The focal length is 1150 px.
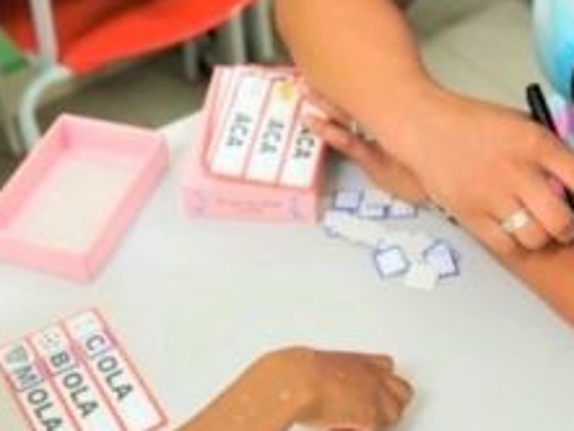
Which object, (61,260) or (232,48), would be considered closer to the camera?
(61,260)

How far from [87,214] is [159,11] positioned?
1.06m

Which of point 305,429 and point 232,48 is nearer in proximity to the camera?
point 305,429

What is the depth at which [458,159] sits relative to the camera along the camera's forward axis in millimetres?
1047

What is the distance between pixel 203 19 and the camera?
2134mm

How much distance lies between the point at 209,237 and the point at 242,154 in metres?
0.09

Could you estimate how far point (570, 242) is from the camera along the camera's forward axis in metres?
1.00

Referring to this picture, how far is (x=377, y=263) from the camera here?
111cm

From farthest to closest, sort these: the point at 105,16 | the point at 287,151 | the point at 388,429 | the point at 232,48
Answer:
1. the point at 232,48
2. the point at 105,16
3. the point at 287,151
4. the point at 388,429

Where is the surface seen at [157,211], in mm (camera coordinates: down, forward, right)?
(-4, 1163, -132)

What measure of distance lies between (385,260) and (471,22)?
1.95 meters

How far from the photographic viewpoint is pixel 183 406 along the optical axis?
100 cm

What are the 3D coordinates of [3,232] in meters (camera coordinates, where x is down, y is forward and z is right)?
(0.02, 1.11, -0.28)

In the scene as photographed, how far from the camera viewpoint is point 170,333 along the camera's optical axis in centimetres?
106

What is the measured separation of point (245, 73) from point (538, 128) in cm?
35

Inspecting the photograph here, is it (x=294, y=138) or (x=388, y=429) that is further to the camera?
(x=294, y=138)

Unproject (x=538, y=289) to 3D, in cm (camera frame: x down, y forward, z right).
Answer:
(7, 102, 22)

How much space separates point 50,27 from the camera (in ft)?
6.62

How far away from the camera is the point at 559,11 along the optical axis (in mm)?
1120

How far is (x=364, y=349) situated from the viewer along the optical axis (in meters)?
1.03

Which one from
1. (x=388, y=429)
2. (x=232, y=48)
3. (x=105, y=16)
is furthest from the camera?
(x=232, y=48)

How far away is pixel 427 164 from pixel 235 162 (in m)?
0.20

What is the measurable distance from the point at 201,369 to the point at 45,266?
20cm
